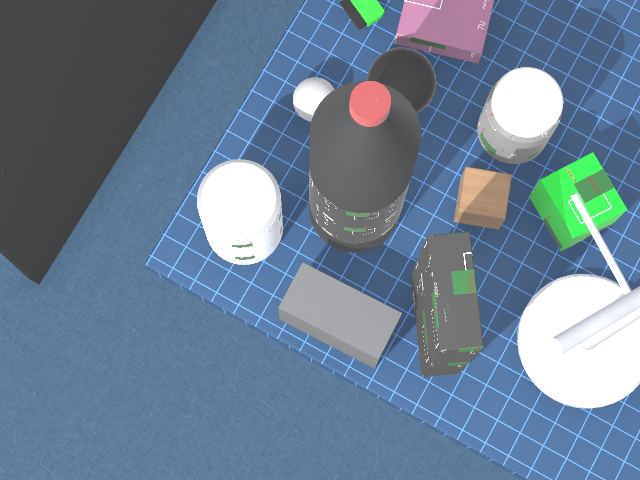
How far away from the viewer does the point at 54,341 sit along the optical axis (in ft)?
6.715

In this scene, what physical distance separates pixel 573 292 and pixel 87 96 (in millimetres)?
887

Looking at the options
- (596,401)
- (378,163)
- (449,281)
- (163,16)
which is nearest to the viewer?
(378,163)

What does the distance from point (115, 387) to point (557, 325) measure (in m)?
1.022

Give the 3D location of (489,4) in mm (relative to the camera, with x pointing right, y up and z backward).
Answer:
(166, 231, -1242)

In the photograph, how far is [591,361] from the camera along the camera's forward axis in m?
1.177

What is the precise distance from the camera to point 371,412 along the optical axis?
2026 mm

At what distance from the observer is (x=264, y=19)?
2.178 meters

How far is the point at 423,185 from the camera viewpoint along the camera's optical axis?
122.8cm

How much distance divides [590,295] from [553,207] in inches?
3.67

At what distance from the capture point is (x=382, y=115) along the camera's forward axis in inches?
36.10

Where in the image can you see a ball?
[310,96]

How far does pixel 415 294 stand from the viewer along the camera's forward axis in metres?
1.175

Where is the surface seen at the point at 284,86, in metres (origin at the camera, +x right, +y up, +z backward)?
(-0.035, 0.152, -1.250)

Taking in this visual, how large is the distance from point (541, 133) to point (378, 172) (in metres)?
0.240

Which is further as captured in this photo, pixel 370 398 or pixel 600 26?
pixel 370 398

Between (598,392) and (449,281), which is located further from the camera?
(598,392)

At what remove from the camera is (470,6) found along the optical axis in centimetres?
124.1

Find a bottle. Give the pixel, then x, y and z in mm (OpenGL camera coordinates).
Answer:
[361, 164], at (32, 58, -967)
